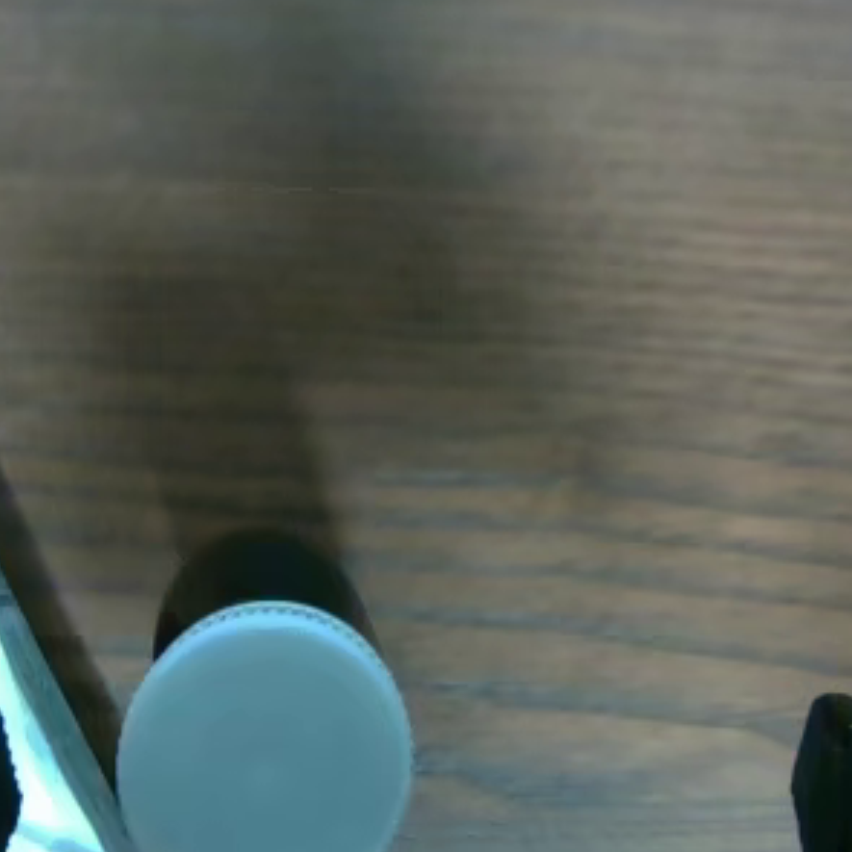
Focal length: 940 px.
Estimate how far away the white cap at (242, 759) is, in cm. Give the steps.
Physical size ≈ 2.8 cm
Endpoints: (119, 759), (411, 759)
Apparent size = 411 - 119 = 292 px
Depth = focal length · physical size / apparent size = 940 · 2.8 / 292 = 9.0 cm
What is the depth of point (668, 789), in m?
0.201
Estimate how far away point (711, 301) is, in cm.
22.3
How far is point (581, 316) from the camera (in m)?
0.219
